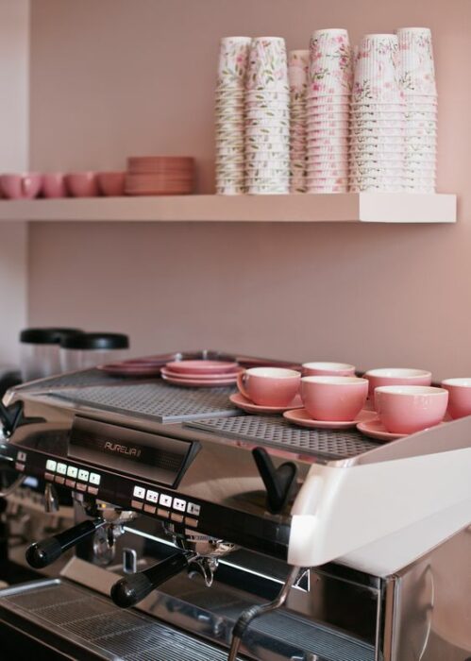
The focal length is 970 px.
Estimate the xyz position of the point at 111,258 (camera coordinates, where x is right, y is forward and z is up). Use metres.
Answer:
(-0.28, 2.22, 0.16)

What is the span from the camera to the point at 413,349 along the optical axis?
1636 mm

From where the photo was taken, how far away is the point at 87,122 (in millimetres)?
2234

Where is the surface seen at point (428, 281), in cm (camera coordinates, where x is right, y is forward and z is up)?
(32, 160, 8)

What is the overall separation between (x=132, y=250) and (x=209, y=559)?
3.59 feet

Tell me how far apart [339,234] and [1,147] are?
100 centimetres

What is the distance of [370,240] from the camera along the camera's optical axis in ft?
5.52

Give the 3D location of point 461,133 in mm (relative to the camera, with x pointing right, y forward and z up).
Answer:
(354, 1524, 309)

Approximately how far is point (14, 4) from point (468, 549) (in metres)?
1.74

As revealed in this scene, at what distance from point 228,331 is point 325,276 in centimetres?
28

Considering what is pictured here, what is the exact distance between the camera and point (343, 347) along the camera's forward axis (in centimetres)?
175

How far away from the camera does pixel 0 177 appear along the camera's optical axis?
211 cm

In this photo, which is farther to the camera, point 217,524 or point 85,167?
point 85,167

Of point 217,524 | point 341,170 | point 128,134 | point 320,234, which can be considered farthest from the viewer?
point 128,134

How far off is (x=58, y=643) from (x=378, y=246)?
2.73ft

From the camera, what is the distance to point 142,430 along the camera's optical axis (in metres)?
1.21

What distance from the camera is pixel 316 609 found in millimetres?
1166

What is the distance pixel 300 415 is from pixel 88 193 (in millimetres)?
954

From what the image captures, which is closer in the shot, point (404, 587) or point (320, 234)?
point (404, 587)

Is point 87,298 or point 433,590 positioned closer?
point 433,590

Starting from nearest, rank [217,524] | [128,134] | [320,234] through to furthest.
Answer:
1. [217,524]
2. [320,234]
3. [128,134]

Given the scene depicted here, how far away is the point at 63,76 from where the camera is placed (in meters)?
2.28

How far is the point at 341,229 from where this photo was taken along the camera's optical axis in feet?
5.70
